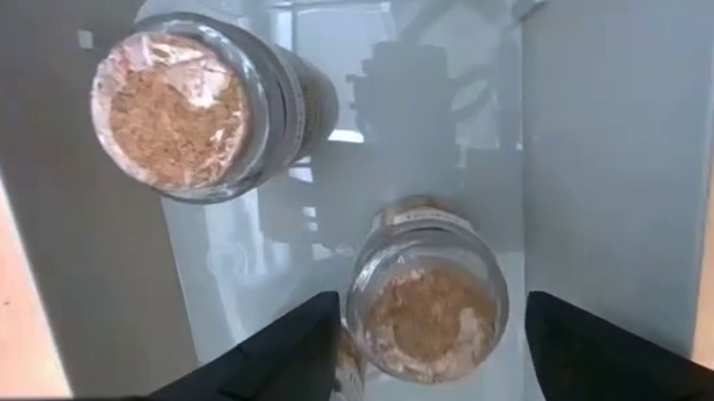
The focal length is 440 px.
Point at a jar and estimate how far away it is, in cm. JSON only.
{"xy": [214, 106], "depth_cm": 8.4}
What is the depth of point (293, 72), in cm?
11.1
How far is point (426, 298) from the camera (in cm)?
9.8
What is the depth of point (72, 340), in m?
0.11
